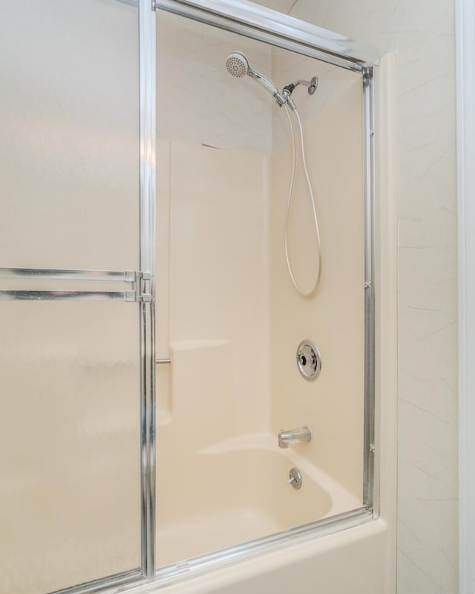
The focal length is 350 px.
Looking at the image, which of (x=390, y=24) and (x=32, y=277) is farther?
(x=390, y=24)

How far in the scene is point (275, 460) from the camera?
1.57 m

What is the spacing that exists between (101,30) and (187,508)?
1709 millimetres

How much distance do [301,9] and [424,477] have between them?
6.25 feet

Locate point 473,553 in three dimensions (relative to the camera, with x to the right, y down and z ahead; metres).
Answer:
(0.58, 0.63, 0.87)

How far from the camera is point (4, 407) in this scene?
0.72m

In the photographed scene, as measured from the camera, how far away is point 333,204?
1.29 metres

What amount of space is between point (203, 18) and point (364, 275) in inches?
33.4

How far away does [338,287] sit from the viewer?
1277 mm

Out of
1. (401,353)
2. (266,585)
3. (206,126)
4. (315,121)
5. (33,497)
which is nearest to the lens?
(33,497)

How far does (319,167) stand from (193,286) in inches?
29.7

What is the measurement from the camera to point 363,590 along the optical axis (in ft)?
3.30

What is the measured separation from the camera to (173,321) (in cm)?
162

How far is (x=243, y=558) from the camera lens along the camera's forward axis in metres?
0.88

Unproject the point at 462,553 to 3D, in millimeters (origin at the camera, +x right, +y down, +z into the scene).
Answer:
(569, 648, 891)

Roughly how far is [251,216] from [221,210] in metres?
0.17

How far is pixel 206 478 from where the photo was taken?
1594 mm

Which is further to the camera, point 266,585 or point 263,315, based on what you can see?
point 263,315

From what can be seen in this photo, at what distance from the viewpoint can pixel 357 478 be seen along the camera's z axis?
1.15 m

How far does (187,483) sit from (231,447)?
0.25 meters

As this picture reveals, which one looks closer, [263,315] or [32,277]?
[32,277]

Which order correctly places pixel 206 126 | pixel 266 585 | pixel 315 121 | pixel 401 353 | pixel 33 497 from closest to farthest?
pixel 33 497, pixel 266 585, pixel 401 353, pixel 315 121, pixel 206 126

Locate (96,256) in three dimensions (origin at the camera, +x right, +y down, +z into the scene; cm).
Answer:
(-32, -9, 79)
